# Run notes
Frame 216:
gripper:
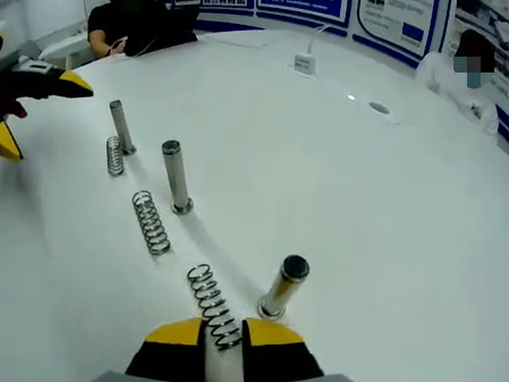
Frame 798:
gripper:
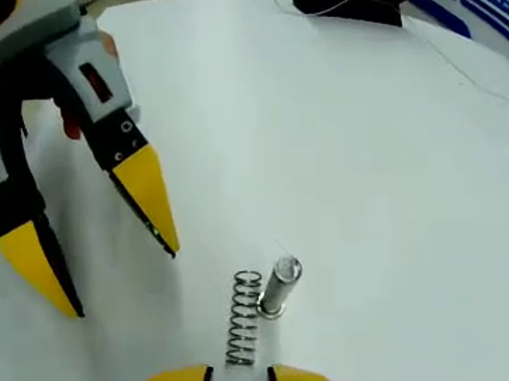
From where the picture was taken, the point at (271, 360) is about 140 mm away.
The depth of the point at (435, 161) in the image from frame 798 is 249 mm.
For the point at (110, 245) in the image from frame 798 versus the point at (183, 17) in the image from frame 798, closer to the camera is the point at (110, 245) in the image from frame 798.
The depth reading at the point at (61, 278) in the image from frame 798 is 111 mm.
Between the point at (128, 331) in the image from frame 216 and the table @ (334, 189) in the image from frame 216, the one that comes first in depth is the point at (128, 331) in the image from frame 216.
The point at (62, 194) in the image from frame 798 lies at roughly 195 mm from the camera.
